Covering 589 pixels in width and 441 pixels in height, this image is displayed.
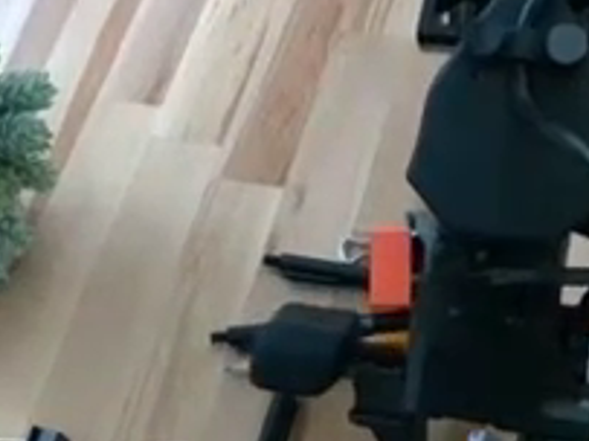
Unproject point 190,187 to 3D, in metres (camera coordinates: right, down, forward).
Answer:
(-0.060, -0.018, 0.536)

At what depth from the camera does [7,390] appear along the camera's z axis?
0.479 m

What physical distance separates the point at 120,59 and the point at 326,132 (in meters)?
0.146

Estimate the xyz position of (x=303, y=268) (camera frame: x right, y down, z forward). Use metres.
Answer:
(0.004, 0.026, 0.491)

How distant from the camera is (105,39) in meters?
0.611

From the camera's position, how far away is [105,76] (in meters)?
0.592

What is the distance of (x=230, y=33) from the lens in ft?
1.959

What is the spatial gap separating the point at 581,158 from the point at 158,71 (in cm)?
35.3

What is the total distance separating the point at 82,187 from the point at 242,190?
0.095m

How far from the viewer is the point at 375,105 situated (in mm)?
551

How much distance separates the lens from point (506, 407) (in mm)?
328

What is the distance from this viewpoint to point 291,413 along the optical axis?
0.449 meters

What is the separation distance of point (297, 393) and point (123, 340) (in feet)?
0.424

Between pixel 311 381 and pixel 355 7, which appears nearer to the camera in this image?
pixel 311 381

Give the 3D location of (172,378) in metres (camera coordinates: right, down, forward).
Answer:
(-0.062, 0.080, 0.471)

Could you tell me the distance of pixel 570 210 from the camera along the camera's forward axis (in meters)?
0.296

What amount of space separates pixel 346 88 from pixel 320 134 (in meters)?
0.036

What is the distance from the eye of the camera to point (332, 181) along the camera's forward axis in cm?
52.5

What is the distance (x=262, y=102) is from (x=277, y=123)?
0.018 meters
